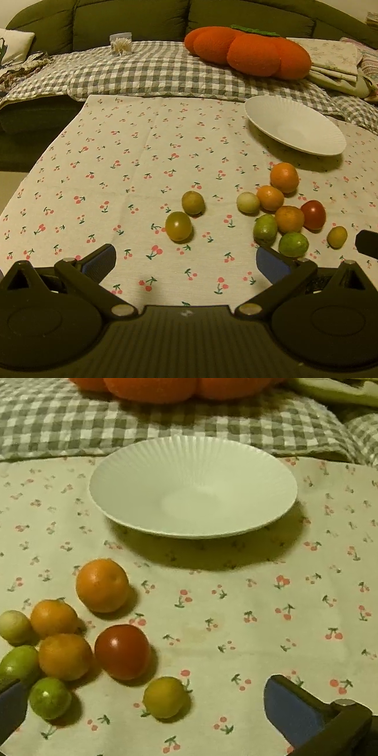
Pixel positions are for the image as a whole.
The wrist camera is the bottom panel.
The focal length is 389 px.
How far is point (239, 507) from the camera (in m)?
0.39
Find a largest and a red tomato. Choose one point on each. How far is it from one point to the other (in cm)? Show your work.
Largest: at (102, 584), depth ≈ 29.1 cm
Red tomato: at (122, 651), depth ≈ 25.1 cm
Difference in the image plane ≈ 4.7 cm
Depth difference = 29.1 − 25.1 = 4.0 cm
Total distance = √(difference in the image plane² + depth difference²) = √(4.7² + 4.0²) = 6.2 cm
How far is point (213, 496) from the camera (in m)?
0.42
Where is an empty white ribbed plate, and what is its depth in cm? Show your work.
Pixel: (147, 483)
Edges: (89, 483), (297, 492)
Apparent span = √((297 − 89)² + (492 − 483)²) = 208 px
Physical span ≈ 20.9 cm
Distance = focal length × physical span / apparent span = 389 × 20.9 / 208 = 39.1 cm
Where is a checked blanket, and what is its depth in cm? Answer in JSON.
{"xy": [69, 421], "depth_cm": 51.0}
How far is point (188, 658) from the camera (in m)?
0.27
